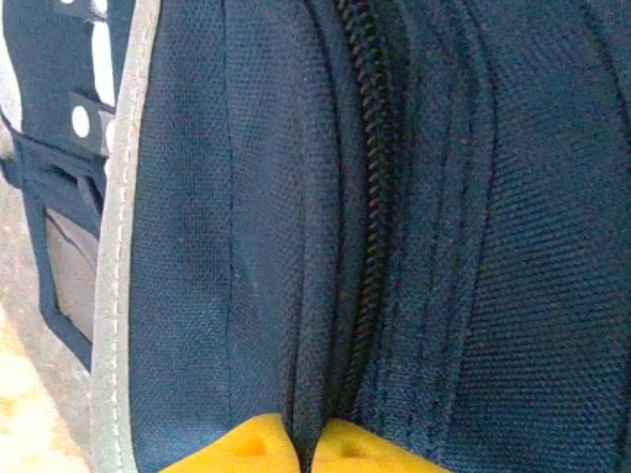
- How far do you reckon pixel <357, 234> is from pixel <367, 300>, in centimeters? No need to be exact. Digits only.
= 1
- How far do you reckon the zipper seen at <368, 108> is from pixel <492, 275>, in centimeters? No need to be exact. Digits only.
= 3
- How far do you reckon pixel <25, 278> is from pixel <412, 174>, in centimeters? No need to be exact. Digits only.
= 57
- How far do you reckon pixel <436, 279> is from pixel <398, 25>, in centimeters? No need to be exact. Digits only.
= 4
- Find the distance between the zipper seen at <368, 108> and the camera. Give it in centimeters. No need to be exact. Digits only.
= 8
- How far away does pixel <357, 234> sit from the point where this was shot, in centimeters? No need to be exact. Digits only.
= 8
